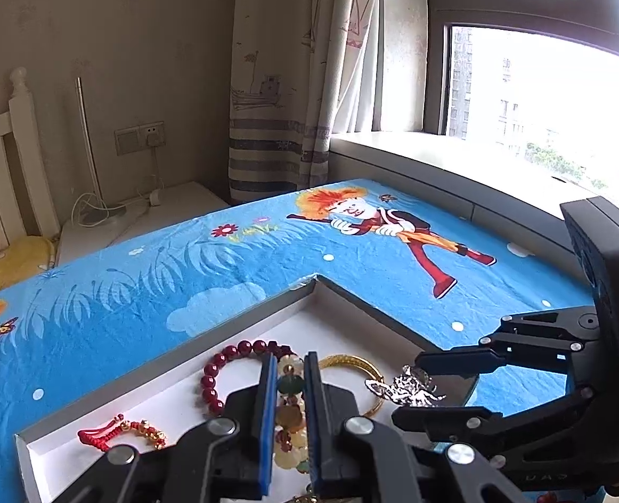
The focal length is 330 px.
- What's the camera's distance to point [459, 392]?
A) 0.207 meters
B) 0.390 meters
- A) 0.207 meters
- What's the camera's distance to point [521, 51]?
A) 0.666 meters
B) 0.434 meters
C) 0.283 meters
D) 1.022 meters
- A) 0.666 meters
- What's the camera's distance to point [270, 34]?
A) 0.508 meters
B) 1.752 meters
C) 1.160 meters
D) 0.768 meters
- D) 0.768 meters
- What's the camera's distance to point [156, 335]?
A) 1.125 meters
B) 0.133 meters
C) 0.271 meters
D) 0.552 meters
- C) 0.271 meters
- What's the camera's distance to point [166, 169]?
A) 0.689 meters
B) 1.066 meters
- B) 1.066 meters
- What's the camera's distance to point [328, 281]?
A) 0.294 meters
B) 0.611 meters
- A) 0.294 meters
